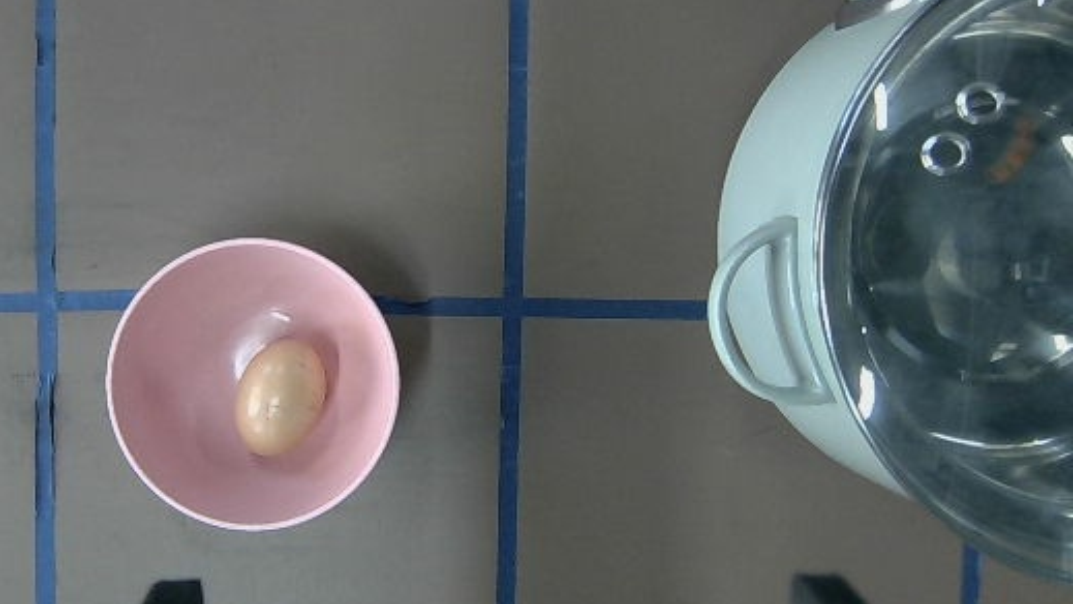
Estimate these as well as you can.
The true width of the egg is 44mm.
